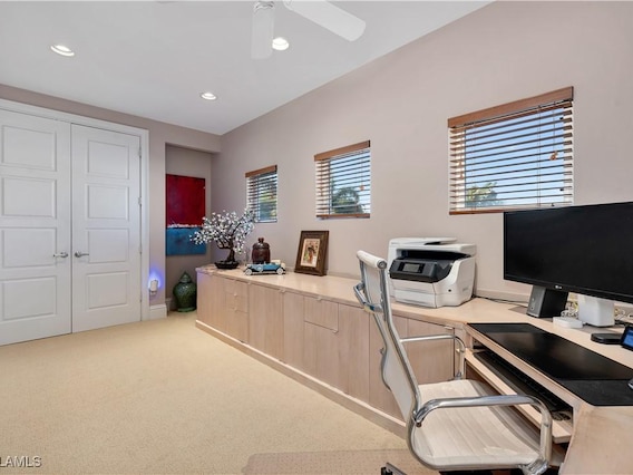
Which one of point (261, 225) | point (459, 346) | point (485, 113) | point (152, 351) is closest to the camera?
point (459, 346)

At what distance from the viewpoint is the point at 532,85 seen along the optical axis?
6.26 ft

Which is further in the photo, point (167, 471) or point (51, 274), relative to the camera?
point (51, 274)

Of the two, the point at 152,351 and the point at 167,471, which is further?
the point at 152,351

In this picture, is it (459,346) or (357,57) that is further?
(357,57)

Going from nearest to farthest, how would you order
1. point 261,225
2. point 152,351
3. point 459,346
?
point 459,346 → point 152,351 → point 261,225

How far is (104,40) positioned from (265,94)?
4.86 feet

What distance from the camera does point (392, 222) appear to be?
2.67 m

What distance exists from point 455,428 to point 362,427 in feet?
3.23

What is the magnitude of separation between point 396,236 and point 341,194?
802mm

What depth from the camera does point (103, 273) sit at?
13.4 ft

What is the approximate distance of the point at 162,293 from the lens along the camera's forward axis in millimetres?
4618

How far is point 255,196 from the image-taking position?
172 inches

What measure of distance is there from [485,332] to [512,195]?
1.06 metres

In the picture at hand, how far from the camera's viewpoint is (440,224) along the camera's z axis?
2.35 metres

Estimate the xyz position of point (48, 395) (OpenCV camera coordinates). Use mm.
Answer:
(-1995, 1174, 2424)

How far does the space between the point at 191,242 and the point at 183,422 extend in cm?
333

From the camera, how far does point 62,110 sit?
374 cm

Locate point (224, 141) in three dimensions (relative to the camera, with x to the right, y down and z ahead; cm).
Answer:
(-142, -149, 498)

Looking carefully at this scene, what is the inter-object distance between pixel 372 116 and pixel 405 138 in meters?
0.43

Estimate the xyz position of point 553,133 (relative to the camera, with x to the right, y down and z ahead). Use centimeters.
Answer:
(138, -61, 185)

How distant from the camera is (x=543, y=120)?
1.89 metres

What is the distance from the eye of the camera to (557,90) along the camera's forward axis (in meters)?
1.80
